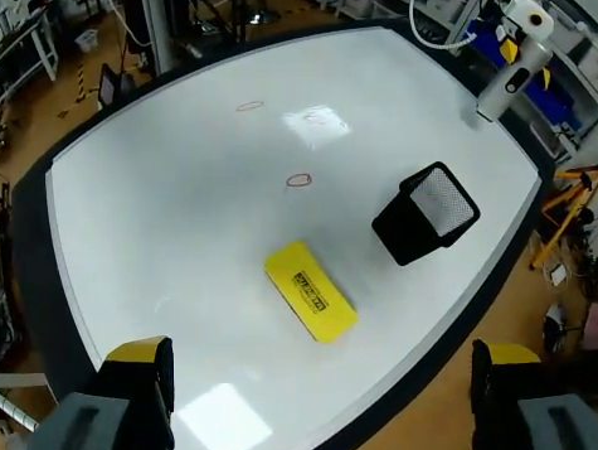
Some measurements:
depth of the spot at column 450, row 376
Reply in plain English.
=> I'd say 96.5 cm.
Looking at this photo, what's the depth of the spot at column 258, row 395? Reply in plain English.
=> Roughly 24.3 cm from the viewpoint.
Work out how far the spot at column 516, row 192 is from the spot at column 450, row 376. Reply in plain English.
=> It comes to 101.9 cm.
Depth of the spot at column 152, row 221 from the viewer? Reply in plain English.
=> Around 30.5 cm.
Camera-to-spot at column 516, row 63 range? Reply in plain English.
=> About 24.1 cm from the camera.
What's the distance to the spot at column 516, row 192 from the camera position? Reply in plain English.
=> Estimated at 39.0 cm.
